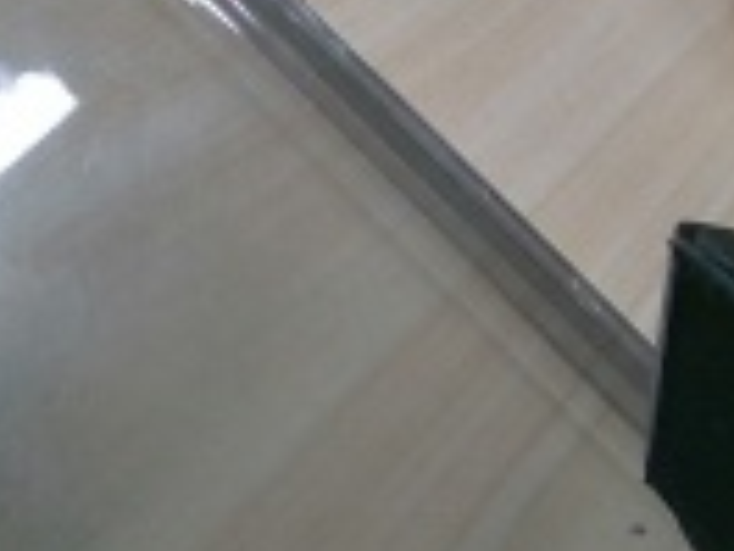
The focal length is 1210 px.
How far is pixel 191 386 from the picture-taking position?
142 millimetres

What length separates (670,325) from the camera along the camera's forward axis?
4.05 inches

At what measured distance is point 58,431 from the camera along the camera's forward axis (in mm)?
131

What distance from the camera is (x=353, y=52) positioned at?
0.583ft

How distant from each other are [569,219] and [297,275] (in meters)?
0.050

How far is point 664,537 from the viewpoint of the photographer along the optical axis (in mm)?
167

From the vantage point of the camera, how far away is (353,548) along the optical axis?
144 millimetres

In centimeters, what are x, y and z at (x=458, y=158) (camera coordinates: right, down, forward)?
(1.3, -1.7, 17.9)

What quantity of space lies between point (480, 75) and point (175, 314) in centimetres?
7.1

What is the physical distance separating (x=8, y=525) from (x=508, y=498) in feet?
0.211

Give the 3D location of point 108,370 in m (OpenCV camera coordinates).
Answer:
(-0.030, 0.011, 0.138)

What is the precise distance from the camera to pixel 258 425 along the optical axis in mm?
144

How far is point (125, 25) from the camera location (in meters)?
0.160

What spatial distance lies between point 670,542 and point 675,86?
0.082 meters

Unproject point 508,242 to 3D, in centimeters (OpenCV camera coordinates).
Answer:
(1.9, -0.5, 17.7)

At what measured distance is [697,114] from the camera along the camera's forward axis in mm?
212

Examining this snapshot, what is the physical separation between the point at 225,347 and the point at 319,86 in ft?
0.149

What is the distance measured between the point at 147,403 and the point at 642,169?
0.318 ft
